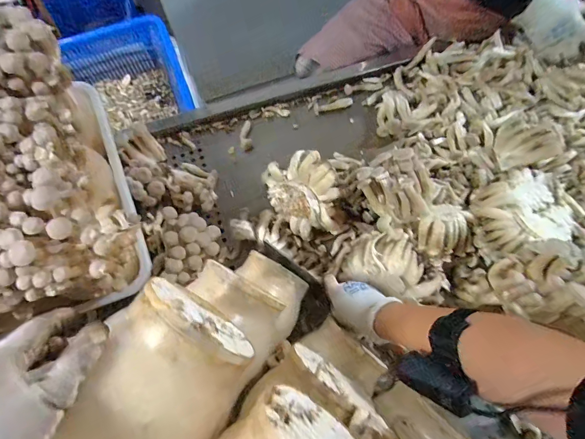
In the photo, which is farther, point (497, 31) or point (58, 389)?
point (497, 31)

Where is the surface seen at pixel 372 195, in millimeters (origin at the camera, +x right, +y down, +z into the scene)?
(136, -41, 565)

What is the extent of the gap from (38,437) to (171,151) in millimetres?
639

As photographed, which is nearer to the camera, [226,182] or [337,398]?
[337,398]

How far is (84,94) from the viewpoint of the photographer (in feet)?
2.148

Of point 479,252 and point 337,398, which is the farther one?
point 479,252

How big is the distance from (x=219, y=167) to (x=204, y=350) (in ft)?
1.818

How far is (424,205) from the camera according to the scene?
21.11 inches

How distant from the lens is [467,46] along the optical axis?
0.789 m

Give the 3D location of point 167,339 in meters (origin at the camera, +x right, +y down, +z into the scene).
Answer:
(-0.092, 0.088, 0.244)

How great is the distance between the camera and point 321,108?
0.790 meters

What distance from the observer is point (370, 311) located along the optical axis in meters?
0.469

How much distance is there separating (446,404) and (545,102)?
28.53 inches

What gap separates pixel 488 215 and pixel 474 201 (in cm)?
7.5

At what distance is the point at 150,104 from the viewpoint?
1.188 metres

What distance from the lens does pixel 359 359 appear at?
0.456 metres

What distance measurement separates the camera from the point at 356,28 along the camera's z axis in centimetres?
79.4

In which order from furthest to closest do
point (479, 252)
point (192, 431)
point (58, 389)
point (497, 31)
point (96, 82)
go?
point (96, 82)
point (497, 31)
point (479, 252)
point (192, 431)
point (58, 389)

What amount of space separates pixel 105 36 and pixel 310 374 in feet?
4.649

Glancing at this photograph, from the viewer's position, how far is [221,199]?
73.0 cm

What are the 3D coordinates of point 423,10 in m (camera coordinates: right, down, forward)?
(0.315, -0.500, 0.794)

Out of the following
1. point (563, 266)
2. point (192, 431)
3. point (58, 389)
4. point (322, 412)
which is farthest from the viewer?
point (563, 266)

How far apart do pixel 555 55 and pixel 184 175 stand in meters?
0.781
